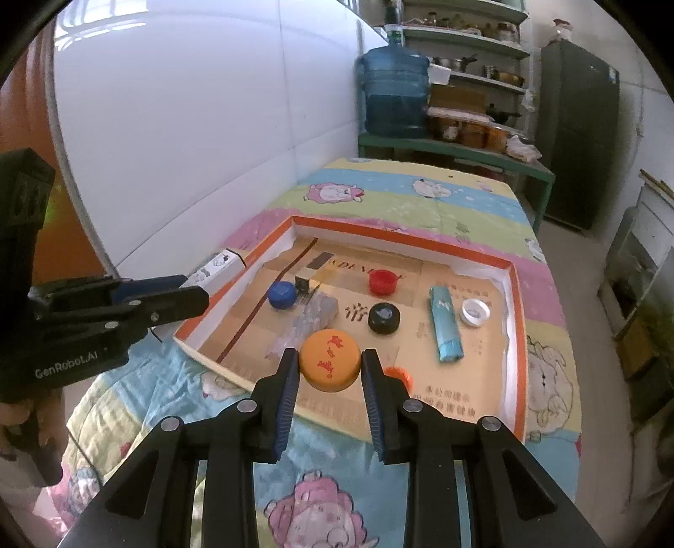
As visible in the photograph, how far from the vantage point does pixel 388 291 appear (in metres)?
0.26

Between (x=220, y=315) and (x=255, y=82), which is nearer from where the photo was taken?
(x=220, y=315)

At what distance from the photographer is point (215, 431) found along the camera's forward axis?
64 millimetres

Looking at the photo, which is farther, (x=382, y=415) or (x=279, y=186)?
(x=279, y=186)

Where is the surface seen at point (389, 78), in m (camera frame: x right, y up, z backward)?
(0.216, 0.793, -0.727)

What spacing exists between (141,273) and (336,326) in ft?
0.81

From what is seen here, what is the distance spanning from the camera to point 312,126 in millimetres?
565

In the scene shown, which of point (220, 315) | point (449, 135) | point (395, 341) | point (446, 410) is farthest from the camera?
point (449, 135)

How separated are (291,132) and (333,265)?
0.37 metres

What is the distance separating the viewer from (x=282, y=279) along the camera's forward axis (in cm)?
29.1

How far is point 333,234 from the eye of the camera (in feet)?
1.12

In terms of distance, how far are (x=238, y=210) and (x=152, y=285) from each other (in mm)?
295

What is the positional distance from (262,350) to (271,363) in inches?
0.68

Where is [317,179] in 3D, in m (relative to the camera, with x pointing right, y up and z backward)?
(-0.033, 0.246, -0.551)

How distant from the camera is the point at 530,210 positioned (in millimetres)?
1534

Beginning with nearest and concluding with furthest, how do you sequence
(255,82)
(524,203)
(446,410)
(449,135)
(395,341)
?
(446,410) → (395,341) → (255,82) → (449,135) → (524,203)

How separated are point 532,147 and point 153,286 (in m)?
1.21

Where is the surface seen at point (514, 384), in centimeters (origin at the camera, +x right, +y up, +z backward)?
(15.3, -8.0, -16.8)

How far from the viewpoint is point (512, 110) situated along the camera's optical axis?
4.386ft

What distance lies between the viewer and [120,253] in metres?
0.23

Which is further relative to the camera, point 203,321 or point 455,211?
point 455,211

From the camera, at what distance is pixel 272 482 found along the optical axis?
145 millimetres

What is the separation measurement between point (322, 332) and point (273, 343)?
0.333ft
